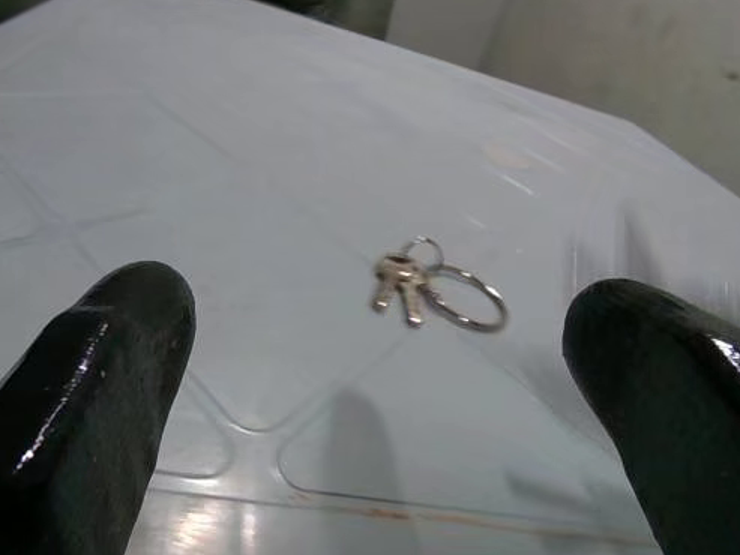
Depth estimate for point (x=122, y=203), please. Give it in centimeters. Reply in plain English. Around 24.6 cm.
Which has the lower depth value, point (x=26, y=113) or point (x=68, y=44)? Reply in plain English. Point (x=26, y=113) is the nearer one.
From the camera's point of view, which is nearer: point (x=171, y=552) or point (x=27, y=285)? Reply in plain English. Pretty sure it's point (x=171, y=552).
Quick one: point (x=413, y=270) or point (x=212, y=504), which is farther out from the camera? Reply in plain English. It would be point (x=413, y=270).
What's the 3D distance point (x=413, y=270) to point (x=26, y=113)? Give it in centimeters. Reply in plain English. Estimated: 20.3 cm.
